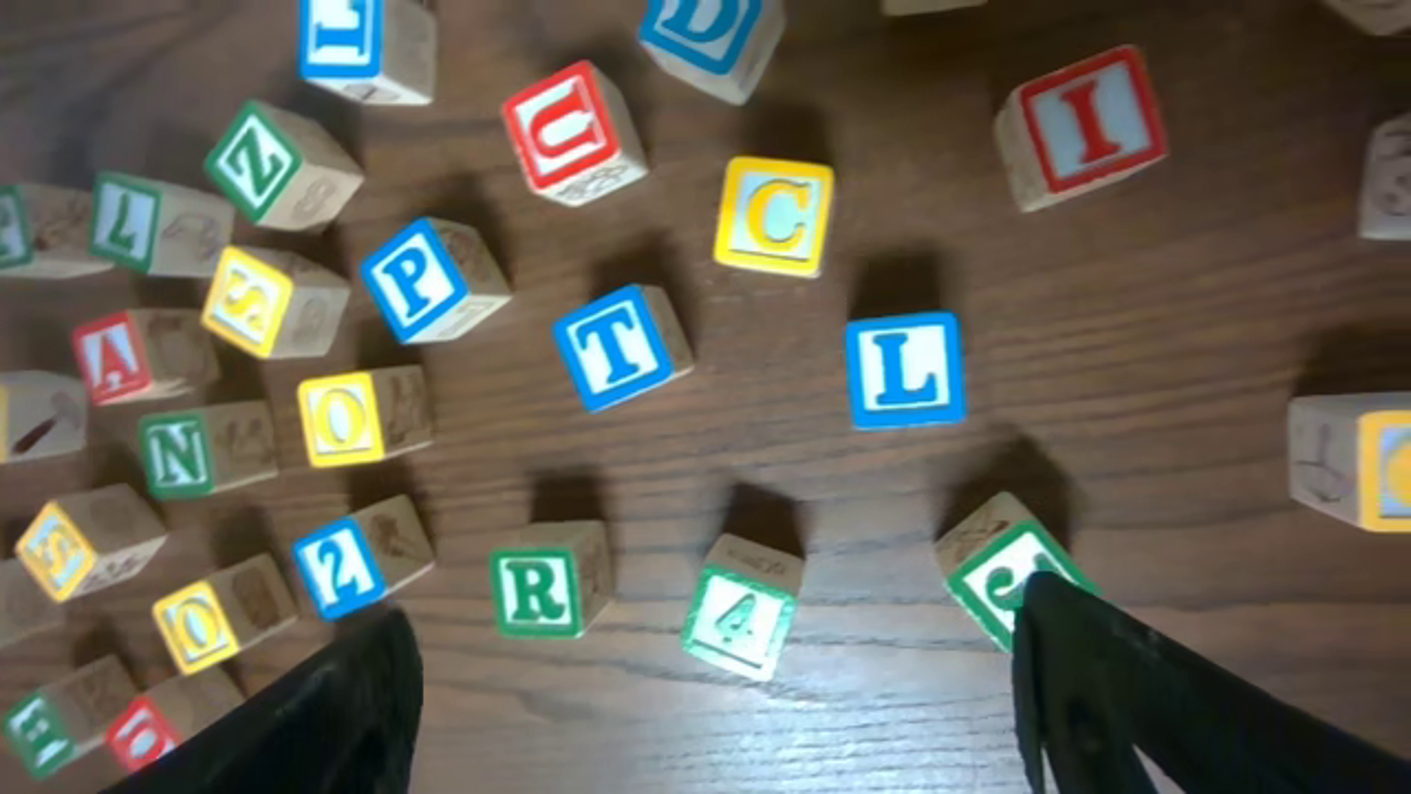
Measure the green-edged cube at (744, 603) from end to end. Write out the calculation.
True size ~ 3.9 cm
Endpoints: (723, 666), (763, 547)
Apparent size = sqrt((763 - 723)**2 + (666 - 547)**2) = 126 px
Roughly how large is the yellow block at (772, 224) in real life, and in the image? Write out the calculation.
True size ~ 2.9 cm
Endpoints: (765, 269), (783, 163)
Apparent size = sqrt((783 - 765)**2 + (269 - 163)**2) = 108 px
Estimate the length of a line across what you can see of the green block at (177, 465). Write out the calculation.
True size ~ 3.1 cm
Endpoints: (171, 412), (182, 497)
Apparent size = sqrt((182 - 171)**2 + (497 - 412)**2) = 86 px
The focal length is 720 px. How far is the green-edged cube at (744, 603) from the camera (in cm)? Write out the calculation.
Depth = focal length * true size / apparent size = 720 * 3.9 / 126 = 22.3 cm
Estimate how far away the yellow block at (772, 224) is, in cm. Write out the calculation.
Depth = focal length * true size / apparent size = 720 * 2.9 / 108 = 19.3 cm
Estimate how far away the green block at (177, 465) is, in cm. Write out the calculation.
Depth = focal length * true size / apparent size = 720 * 3.1 / 86 = 26.0 cm
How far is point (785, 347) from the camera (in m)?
0.232
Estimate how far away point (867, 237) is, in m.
0.223
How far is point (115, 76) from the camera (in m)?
0.280
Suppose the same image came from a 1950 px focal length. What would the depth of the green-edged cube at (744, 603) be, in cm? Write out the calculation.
Depth = focal length * true size / apparent size = 1950 * 3.9 / 126 = 60.4 cm
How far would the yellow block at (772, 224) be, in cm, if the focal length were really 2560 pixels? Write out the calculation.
Depth = focal length * true size / apparent size = 2560 * 2.9 / 108 = 68.7 cm
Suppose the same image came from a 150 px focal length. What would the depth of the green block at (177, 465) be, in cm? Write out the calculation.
Depth = focal length * true size / apparent size = 150 * 3.1 / 86 = 5.4 cm
